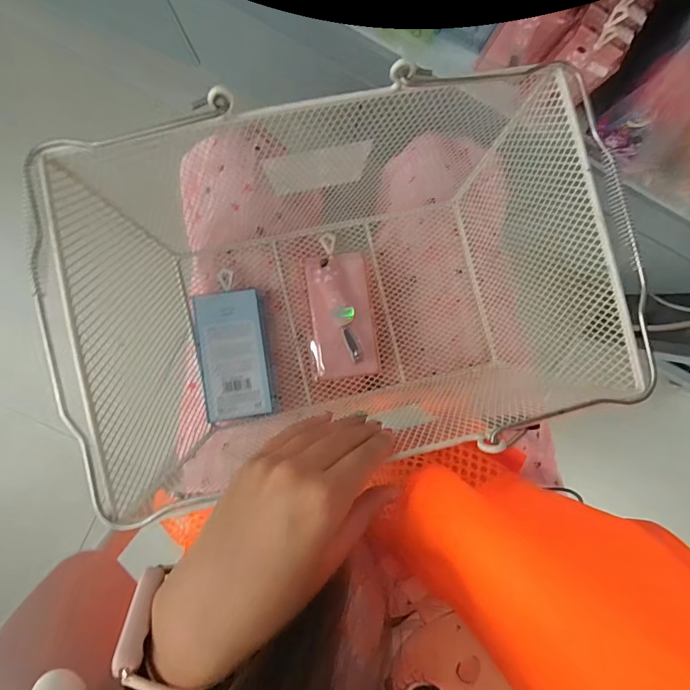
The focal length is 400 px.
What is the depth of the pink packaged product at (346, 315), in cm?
40.2
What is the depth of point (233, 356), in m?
0.376
